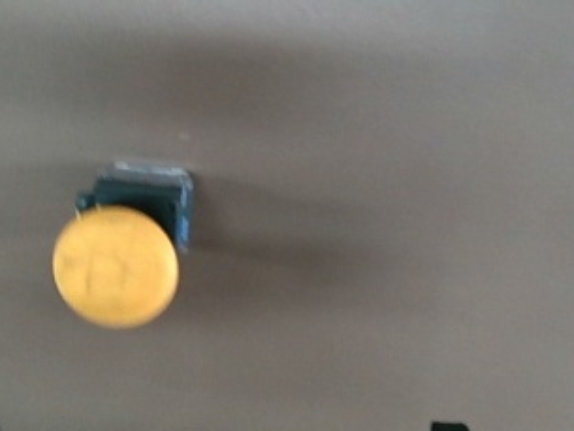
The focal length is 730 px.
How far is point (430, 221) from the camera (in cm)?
30.9
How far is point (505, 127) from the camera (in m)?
0.301
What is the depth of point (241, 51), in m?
0.291
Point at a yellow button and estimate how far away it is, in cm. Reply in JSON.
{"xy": [111, 256], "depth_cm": 22.8}
